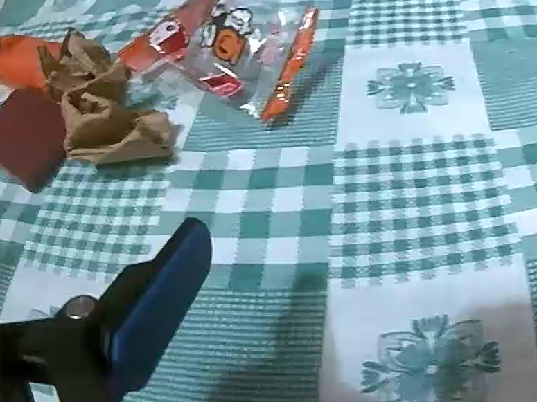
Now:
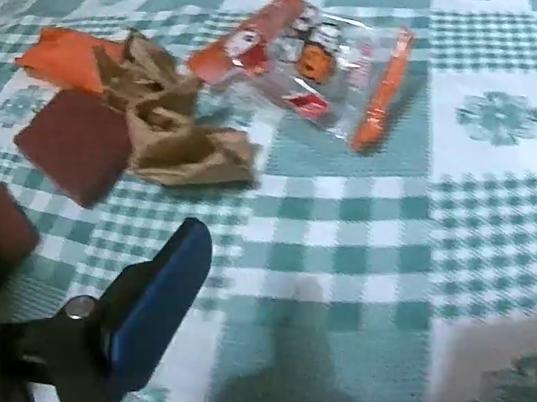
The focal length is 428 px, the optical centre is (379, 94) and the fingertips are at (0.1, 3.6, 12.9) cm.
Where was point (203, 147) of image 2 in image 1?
[125, 126]
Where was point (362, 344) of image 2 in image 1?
[261, 303]
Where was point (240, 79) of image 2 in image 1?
[167, 67]
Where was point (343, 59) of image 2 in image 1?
[254, 40]
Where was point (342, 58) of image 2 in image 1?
[254, 39]
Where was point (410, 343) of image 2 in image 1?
[307, 303]
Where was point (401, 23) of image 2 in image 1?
[319, 5]
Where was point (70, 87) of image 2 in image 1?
[23, 87]
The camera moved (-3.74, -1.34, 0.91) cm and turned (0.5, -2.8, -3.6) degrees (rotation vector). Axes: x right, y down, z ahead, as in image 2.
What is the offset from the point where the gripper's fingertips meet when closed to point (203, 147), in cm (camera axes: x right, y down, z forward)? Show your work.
Same point in image 1: (125, 126)
Lens distortion: too large to triangulate
Depth ≈ 17.9 cm
Right of the camera ≈ -7.9 cm
Down from the camera ≈ 2.3 cm
Offset = (right, down, depth) − fingertips = (-7.9, 2.3, 17.9) − (0.1, 3.6, 12.9) = (-8.0, -1.3, 5.0) cm
Between the fingers? no
